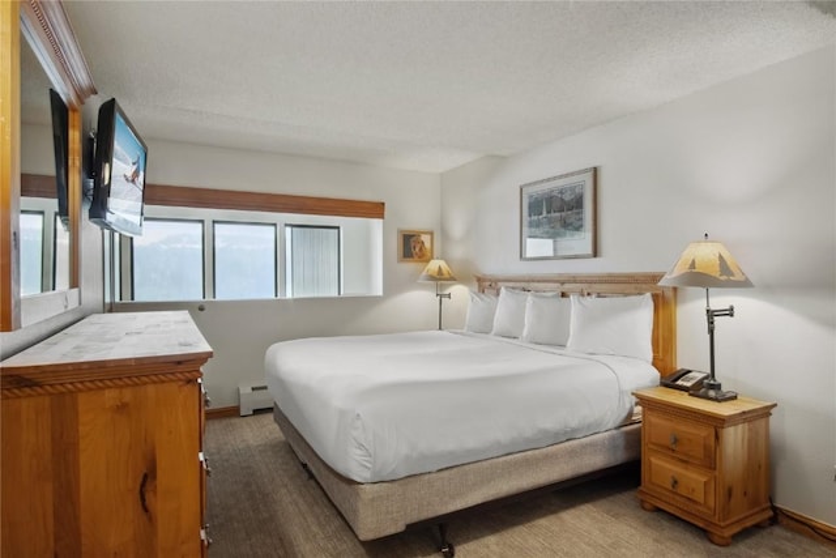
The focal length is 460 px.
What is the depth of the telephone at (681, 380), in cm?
274.8
